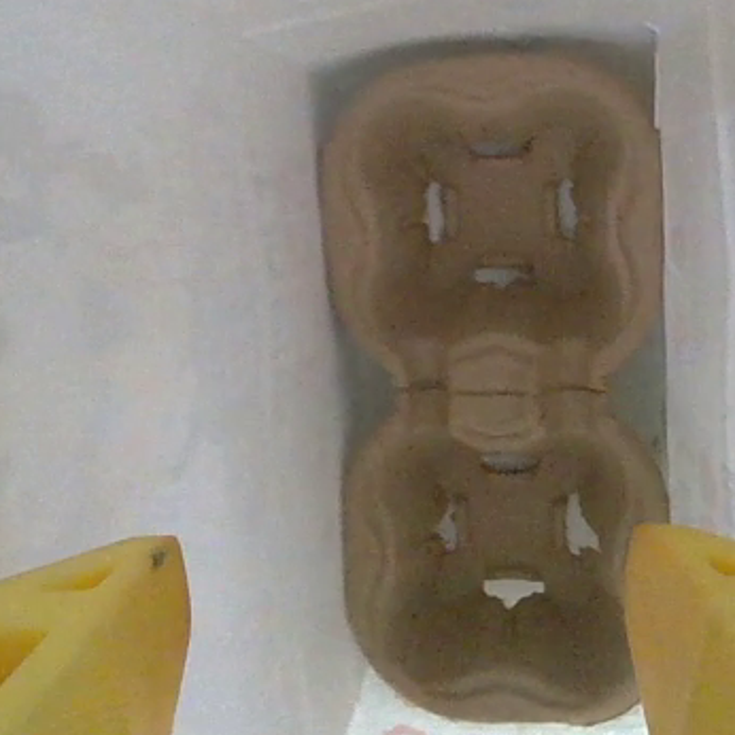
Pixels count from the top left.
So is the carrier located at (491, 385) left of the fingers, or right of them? right
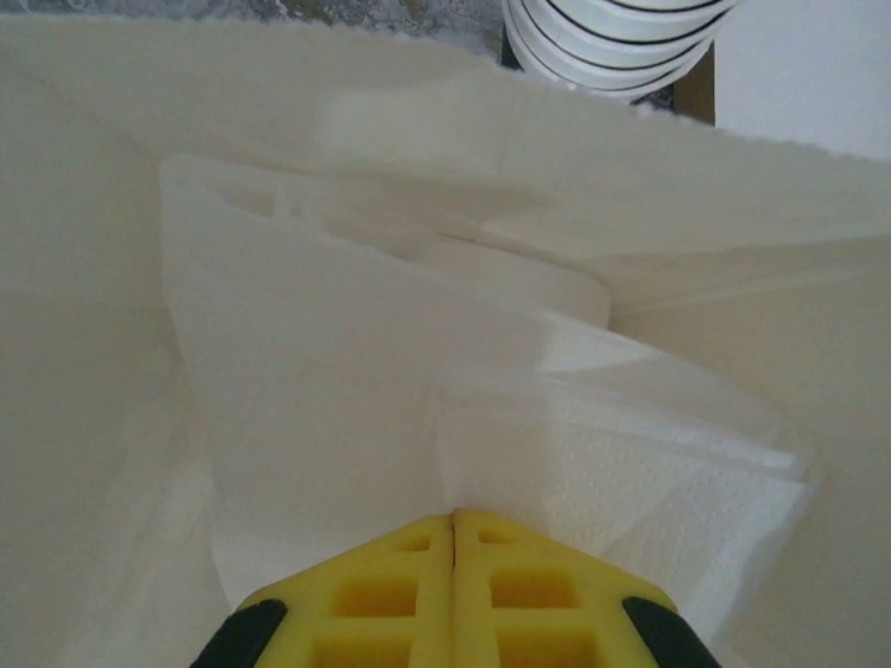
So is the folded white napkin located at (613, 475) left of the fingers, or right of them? right
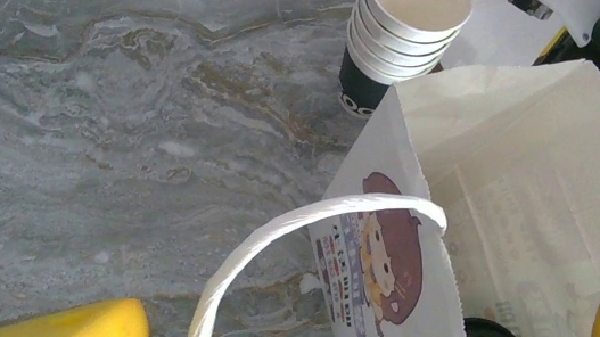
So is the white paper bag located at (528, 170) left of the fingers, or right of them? right
